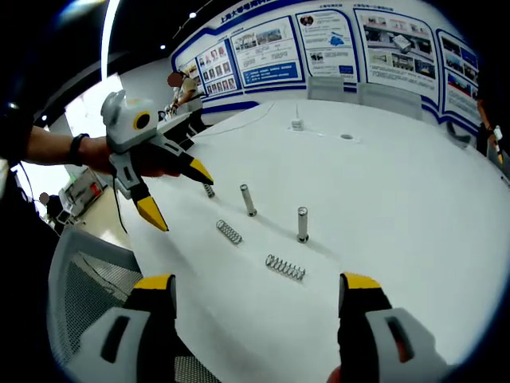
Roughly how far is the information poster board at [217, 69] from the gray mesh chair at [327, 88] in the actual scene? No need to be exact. 89 inches
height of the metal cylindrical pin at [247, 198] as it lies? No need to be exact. 2 inches
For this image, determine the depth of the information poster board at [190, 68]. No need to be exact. 113 inches
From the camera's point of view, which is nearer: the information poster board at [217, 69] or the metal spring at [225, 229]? The metal spring
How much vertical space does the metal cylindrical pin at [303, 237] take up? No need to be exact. 2 inches
